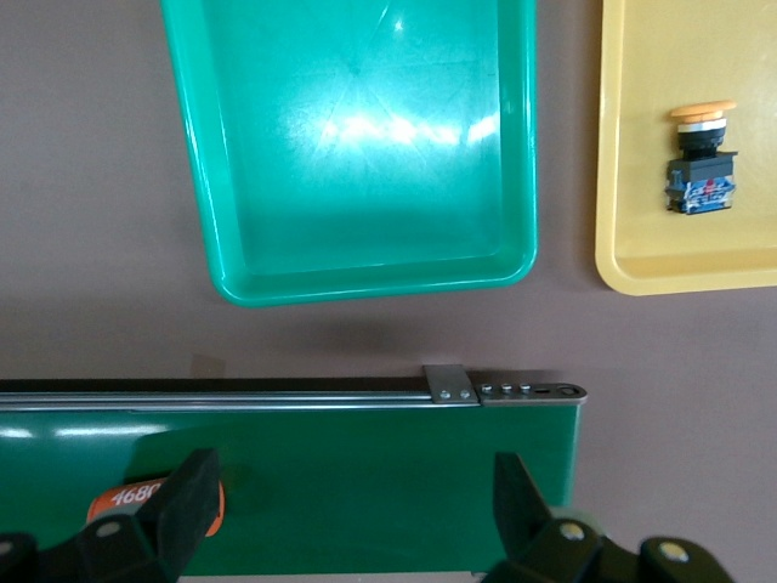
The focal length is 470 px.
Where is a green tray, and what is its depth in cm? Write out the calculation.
Position in the image: (359, 132)
Edge pixels: (189, 153), (534, 151)
Span in pixels = sqrt((534 - 189)^2 + (153 - 151)^2) = 345 px
Physical span: about 25.0 cm
Distance = focal length * physical span / span in pixels = 470 * 25.0 / 345 = 34.1 cm
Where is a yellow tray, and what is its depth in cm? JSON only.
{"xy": [673, 54], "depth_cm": 34.4}
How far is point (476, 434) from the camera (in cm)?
35.0
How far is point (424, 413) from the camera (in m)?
0.345
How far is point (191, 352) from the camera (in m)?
0.402
